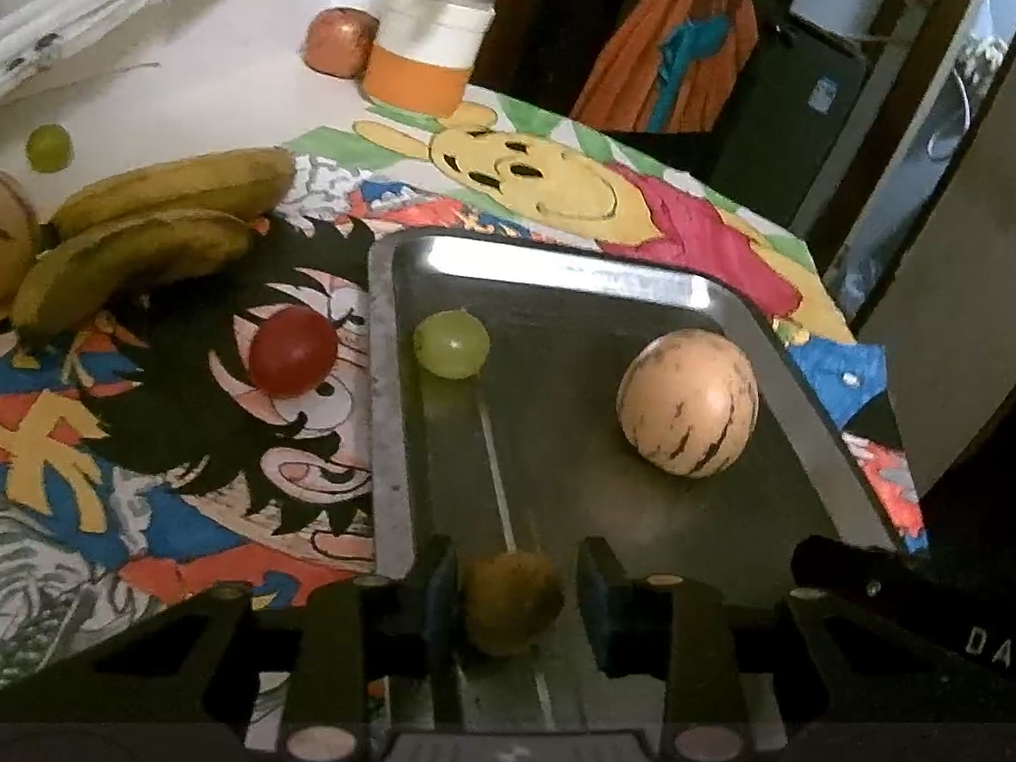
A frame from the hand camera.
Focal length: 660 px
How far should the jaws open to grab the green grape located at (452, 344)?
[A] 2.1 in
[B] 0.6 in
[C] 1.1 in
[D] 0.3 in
[C] 1.1 in
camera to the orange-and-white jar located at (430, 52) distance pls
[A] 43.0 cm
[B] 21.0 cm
[A] 43.0 cm
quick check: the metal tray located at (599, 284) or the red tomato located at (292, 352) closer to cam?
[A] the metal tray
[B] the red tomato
[B] the red tomato
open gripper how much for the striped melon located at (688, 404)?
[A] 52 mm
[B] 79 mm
[A] 52 mm
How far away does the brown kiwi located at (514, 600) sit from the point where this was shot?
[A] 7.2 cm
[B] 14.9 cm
[B] 14.9 cm
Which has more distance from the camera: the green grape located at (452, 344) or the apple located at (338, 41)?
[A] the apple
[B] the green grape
[A] the apple
